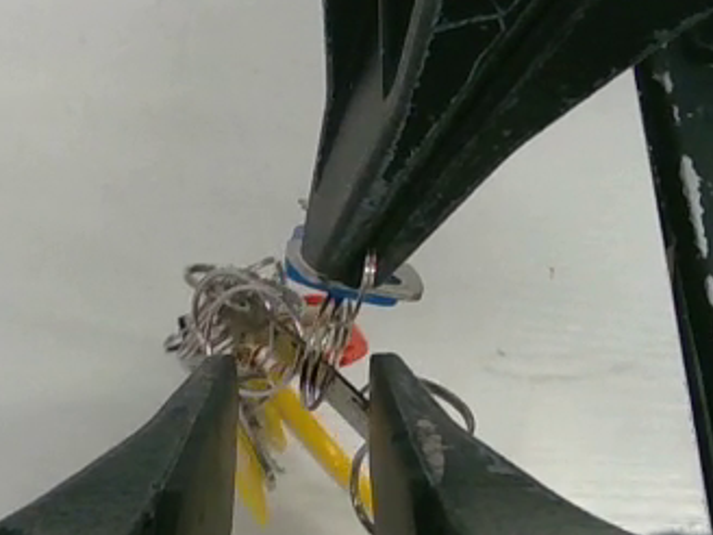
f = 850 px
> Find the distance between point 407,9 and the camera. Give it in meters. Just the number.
0.115
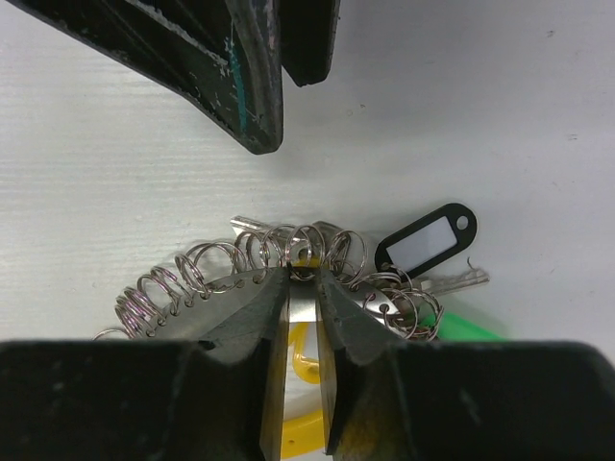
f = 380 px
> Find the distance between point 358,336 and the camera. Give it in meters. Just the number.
0.080
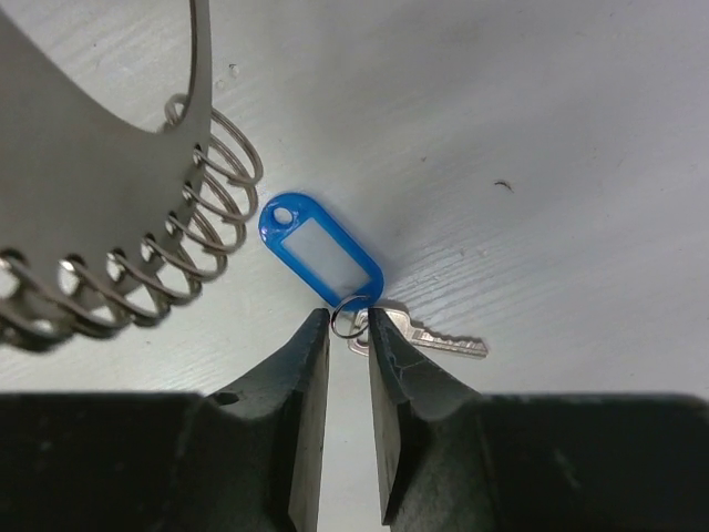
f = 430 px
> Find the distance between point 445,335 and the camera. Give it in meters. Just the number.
0.158
